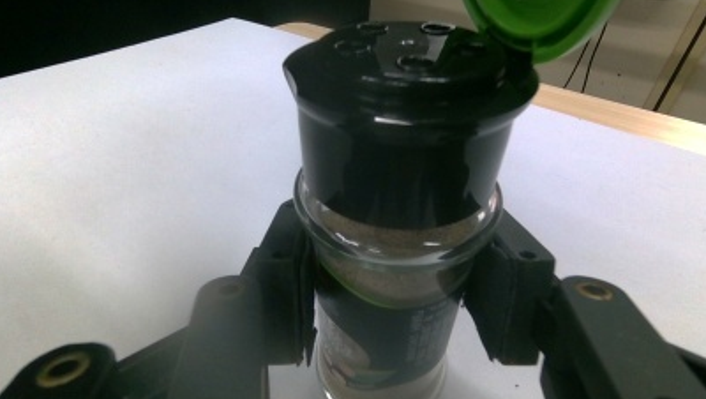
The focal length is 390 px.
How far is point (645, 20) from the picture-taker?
1.055 meters

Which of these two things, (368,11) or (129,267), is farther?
(368,11)

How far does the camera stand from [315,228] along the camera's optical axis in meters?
0.065

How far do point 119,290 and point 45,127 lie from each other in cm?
17.5

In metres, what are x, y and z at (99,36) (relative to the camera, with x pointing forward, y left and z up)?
(0.652, 0.433, 0.279)

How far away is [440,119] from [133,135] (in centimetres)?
25.7

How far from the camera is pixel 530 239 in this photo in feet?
0.247

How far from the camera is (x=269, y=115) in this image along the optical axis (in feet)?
0.886

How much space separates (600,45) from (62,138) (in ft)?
4.415

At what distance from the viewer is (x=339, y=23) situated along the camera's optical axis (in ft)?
3.578

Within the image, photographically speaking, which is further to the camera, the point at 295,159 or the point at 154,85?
the point at 154,85

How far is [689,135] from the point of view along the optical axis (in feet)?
0.967

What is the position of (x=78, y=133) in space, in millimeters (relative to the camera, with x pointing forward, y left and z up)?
(251, 181, 44)

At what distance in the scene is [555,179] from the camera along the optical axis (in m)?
0.212

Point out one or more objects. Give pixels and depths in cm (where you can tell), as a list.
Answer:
- glass spice jar [399, 210]
- black shaker cap [412, 78]: 4.8 cm

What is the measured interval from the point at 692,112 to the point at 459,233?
1.462 m

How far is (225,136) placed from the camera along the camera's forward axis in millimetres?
247

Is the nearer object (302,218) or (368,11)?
(302,218)
